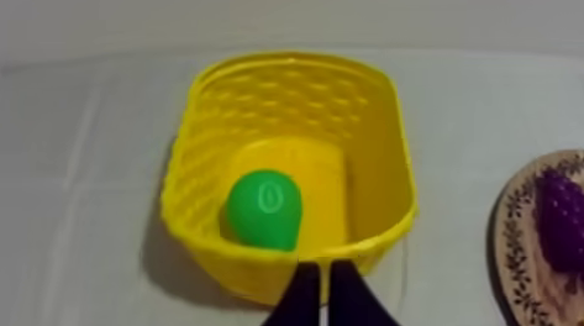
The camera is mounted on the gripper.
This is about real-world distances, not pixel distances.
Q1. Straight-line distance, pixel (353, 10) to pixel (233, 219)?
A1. Pixel (233, 219) lies at a distance from pixel (353, 10) of about 358 millimeters.

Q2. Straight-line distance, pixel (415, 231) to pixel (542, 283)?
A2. Pixel (542, 283) lies at a distance from pixel (415, 231) of about 142 millimeters.

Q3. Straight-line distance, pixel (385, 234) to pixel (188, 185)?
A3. Pixel (188, 185) lies at a distance from pixel (385, 234) of about 175 millimeters.

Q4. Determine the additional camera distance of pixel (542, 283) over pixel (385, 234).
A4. Seen from the camera, pixel (542, 283) lies further off than pixel (385, 234) by about 90 millimeters.

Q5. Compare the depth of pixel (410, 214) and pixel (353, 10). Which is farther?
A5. Between pixel (410, 214) and pixel (353, 10), the more distant from the lens is pixel (353, 10).

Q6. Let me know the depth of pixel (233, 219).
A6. From the look of it, pixel (233, 219) is 411 millimeters from the camera.

